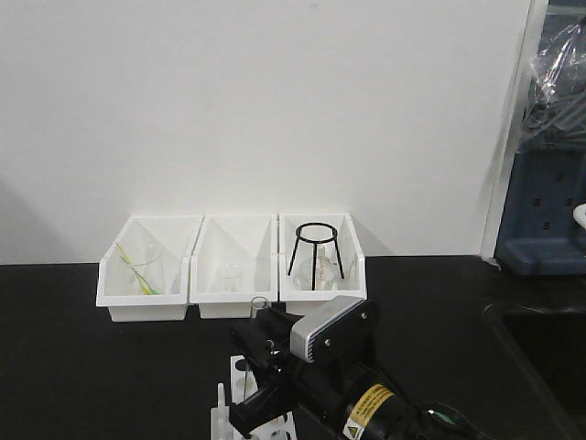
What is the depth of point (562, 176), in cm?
93.9
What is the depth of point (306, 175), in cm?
95.0
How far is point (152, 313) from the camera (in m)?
0.82
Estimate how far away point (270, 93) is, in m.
0.88
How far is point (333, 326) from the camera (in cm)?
33.7
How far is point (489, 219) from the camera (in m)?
1.00
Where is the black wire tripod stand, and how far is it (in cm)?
(333, 238), 98.8 cm
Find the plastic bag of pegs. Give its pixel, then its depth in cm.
(555, 106), 81.9 cm
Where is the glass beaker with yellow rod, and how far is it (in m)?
(146, 261), 0.989 m
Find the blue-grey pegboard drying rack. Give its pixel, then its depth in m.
(538, 236), 0.994 m
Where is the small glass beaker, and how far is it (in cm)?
(230, 275), 94.5 cm
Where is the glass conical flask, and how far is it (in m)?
(326, 276), 0.905 m
